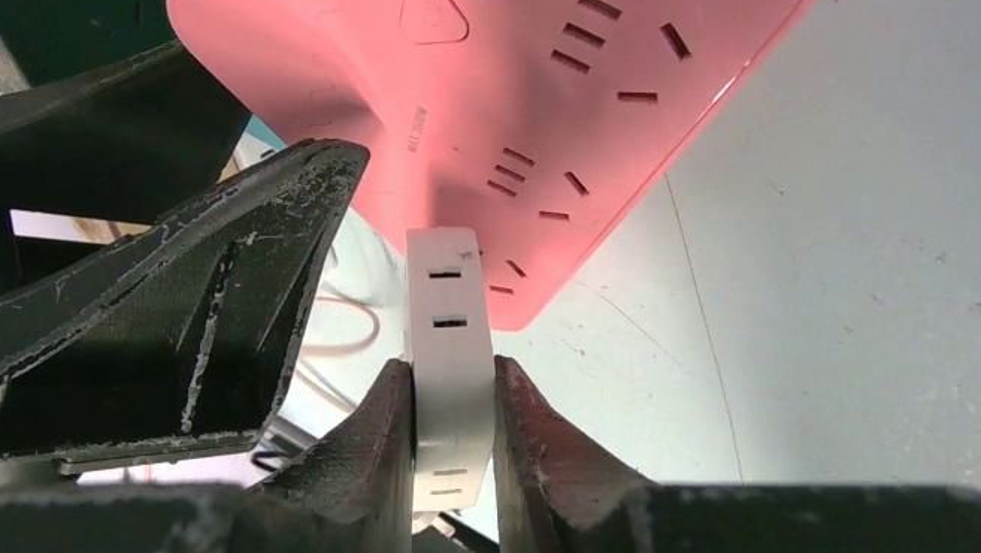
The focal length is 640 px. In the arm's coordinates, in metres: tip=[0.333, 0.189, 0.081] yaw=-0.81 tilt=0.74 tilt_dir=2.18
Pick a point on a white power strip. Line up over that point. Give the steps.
White power strip: pixel (448, 329)
Where the gripper would land: (559, 281)
Offset right in the picture: about 0.000 m
Offset up in the picture: about 0.016 m (as if seen from straight overhead; perspective puts the point's pixel below the landing spot)
Picture right, in the arm's axes = (cos(yaw), sin(yaw)) = (cos(-0.81), sin(-0.81)) = (0.689, -0.724)
Picture up, in the arm's axes = (-sin(yaw), cos(yaw)) = (0.724, 0.689)
Move = offset right * picture right + offset up * picture up = 0.000 * (0.689, -0.724) + 0.016 * (0.724, 0.689) = (0.012, 0.011) m
Goal = tip + move = (0.333, 0.189) + (0.012, 0.011) = (0.345, 0.200) m
Distance to move = sqrt(0.012^2 + 0.011^2) = 0.016 m
Lined up before the move (within 0.02 m)? 0.016 < 0.02, so yes
